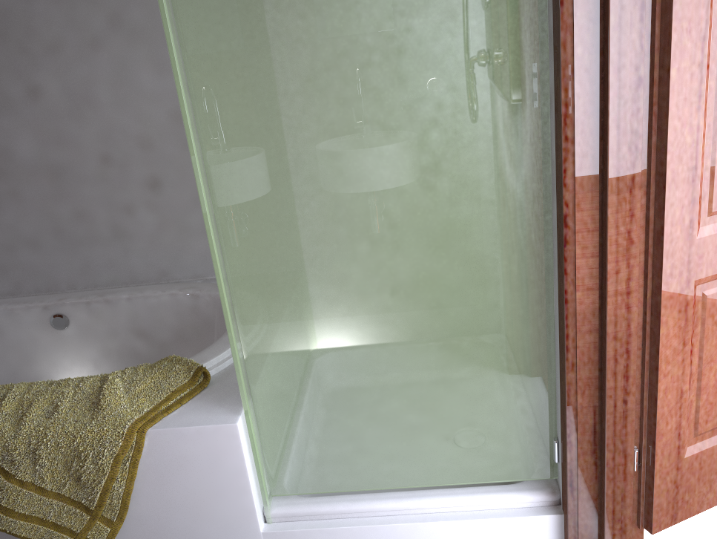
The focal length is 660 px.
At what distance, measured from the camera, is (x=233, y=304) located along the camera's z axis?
1522mm

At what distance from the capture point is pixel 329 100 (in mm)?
1349

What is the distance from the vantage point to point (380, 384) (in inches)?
61.9

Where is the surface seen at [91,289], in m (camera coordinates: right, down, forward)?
(-1.06, 0.08, 2.62)

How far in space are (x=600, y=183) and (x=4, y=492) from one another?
1.55 m

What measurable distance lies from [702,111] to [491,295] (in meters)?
0.55

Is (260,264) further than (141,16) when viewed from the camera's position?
No

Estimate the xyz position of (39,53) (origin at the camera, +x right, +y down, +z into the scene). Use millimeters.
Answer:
(-1121, -757, 2318)

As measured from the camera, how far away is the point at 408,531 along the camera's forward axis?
5.40ft

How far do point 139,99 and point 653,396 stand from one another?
6.29 feet

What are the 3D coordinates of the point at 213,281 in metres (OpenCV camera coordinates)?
(-0.56, 0.04, 2.54)

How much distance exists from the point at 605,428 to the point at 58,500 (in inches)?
51.9

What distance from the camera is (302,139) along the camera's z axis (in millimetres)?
1380

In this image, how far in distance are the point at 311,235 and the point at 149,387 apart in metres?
0.62

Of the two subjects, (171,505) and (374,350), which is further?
(171,505)

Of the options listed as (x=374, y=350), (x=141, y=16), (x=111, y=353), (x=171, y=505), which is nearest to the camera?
(x=374, y=350)

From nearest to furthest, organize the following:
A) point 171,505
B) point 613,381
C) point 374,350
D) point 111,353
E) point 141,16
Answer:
point 613,381, point 374,350, point 171,505, point 141,16, point 111,353

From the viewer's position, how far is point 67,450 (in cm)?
159

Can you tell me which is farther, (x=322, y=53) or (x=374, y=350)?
(x=374, y=350)

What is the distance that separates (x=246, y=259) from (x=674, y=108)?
91 centimetres

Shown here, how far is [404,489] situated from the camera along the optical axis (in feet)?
6.28

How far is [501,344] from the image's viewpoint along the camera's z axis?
4.98 feet

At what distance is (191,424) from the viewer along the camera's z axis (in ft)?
5.20
